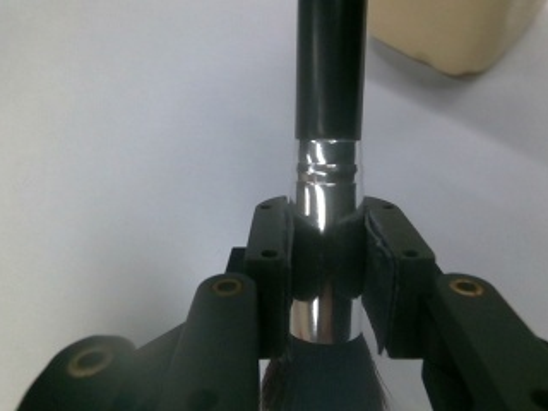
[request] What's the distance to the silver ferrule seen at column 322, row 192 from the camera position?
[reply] 0.073 metres
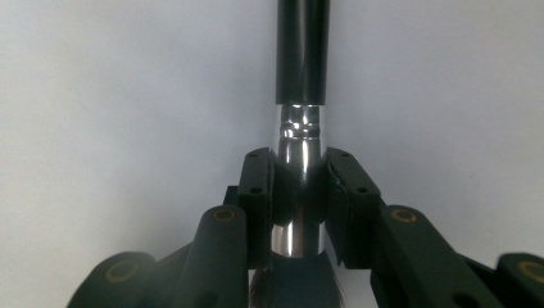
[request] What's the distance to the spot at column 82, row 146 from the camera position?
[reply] 0.116 metres
